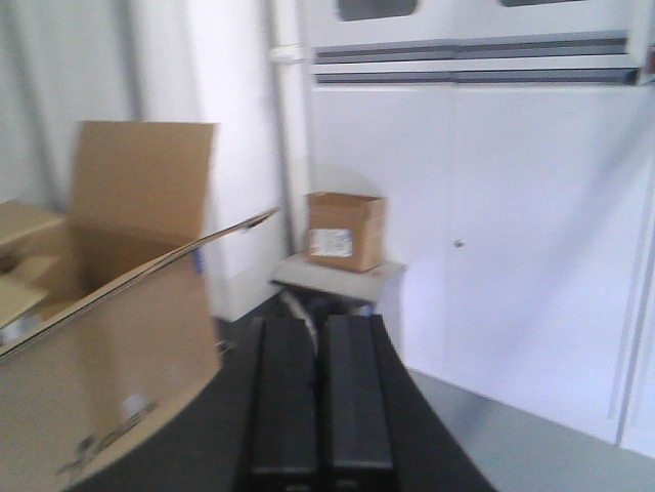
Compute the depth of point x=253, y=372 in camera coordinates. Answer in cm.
9.3 cm
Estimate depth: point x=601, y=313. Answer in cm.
116.7 cm
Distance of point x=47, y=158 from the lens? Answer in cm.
124.1 cm
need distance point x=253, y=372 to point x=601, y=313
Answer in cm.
127.6 cm
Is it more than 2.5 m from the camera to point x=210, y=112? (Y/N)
N
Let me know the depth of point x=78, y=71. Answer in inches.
48.6 in
